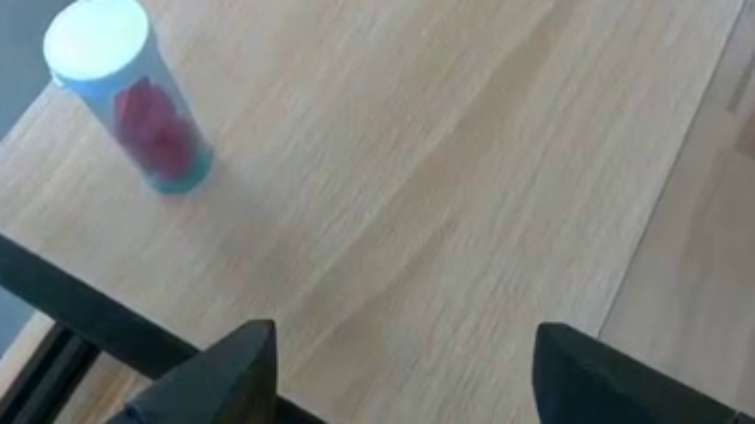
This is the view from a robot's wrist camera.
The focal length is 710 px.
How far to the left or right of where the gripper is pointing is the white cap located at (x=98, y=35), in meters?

left 0.071 m

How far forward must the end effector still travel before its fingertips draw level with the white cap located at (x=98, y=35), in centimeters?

7.6 cm

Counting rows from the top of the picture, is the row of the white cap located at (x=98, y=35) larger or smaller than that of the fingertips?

smaller

